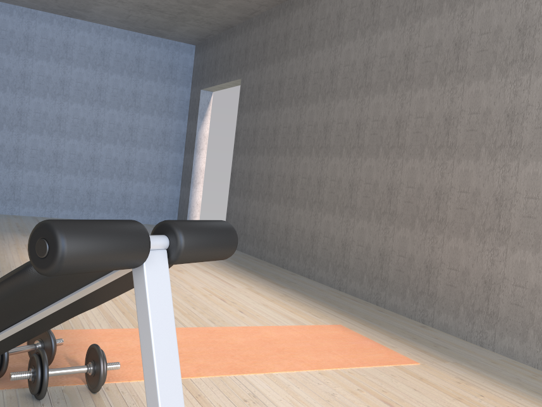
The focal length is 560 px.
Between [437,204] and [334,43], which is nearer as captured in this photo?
[437,204]

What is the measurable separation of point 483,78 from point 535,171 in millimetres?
733

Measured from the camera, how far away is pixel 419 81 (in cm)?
405

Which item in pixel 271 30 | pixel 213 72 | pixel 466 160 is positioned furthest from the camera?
pixel 213 72

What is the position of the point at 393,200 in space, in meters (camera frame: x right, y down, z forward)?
(0.91, -0.02, 4.19)

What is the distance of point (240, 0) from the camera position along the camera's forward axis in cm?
617

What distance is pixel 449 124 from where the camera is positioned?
12.3 ft

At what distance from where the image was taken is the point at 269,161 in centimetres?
604

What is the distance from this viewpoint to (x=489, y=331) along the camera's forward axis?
332 centimetres

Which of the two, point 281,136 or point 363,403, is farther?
point 281,136

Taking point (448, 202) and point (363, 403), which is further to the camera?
point (448, 202)

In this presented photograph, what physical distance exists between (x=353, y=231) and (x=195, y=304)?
5.16 feet

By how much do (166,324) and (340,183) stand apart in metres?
3.95

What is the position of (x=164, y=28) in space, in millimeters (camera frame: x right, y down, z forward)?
(-1463, -2402, 7739)

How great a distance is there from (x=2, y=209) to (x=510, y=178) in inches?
258

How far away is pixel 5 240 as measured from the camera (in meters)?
5.34

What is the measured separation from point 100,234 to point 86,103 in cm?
757

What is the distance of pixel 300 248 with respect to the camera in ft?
17.5

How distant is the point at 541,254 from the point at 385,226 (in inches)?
52.3

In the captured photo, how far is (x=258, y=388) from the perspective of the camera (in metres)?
2.26

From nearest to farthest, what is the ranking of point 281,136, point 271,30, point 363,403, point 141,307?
point 141,307 < point 363,403 < point 281,136 < point 271,30

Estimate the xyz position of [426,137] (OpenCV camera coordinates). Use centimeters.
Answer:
(109, -46, 394)

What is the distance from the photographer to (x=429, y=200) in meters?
3.85
